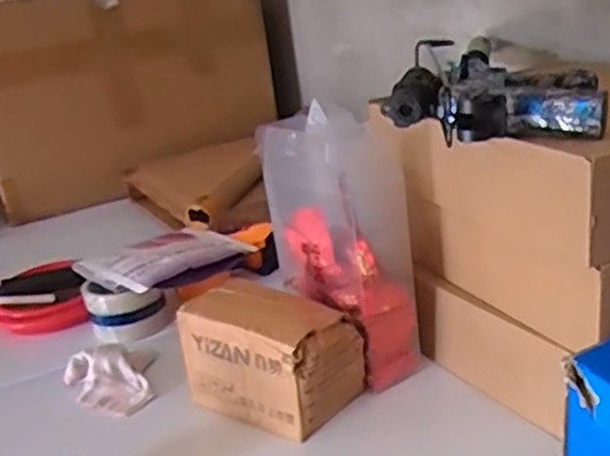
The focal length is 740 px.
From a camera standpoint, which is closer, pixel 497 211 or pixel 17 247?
pixel 497 211

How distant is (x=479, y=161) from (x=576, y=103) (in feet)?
0.347

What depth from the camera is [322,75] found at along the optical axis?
4.933ft

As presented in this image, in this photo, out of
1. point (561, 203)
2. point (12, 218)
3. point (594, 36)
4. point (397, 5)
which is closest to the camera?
point (561, 203)

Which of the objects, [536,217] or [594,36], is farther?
[594,36]

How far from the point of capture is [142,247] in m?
0.947

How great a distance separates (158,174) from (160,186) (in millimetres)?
22

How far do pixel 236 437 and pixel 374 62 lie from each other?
0.859 metres

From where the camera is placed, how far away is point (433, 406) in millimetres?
650

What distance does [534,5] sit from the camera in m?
0.897

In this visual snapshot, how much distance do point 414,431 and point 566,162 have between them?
26.3 centimetres

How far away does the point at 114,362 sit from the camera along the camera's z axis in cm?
75.6

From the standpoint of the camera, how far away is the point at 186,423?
0.696 meters

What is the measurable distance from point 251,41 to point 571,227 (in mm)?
1147

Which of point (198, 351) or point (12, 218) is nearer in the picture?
point (198, 351)

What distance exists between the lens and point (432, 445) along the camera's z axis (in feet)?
1.966

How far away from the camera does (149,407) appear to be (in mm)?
732

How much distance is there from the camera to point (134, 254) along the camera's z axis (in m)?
0.922

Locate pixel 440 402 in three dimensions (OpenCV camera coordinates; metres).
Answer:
(0.122, 0.158, 0.653)

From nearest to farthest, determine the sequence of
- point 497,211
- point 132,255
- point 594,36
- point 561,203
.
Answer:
point 561,203
point 497,211
point 594,36
point 132,255

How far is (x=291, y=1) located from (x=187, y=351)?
0.975 metres

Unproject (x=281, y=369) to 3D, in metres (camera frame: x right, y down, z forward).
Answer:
(-0.020, 0.119, 0.619)

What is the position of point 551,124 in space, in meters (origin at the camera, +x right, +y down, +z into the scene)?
(0.178, -0.075, 0.527)
